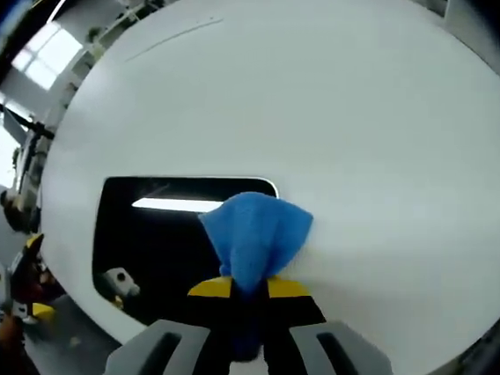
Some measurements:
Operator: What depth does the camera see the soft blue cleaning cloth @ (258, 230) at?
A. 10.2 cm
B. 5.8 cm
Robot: A.
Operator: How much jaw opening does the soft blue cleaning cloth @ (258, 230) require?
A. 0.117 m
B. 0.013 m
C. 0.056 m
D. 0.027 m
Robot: C.
